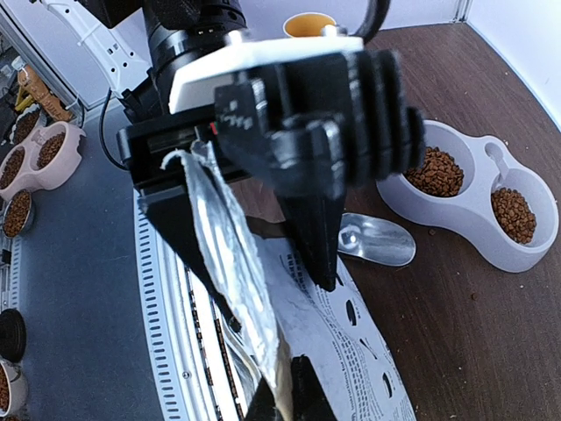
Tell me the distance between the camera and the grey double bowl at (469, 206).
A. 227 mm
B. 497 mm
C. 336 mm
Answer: C
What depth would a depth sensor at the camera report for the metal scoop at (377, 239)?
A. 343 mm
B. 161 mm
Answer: A
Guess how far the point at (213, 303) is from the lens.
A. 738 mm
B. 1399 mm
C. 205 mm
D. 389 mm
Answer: D
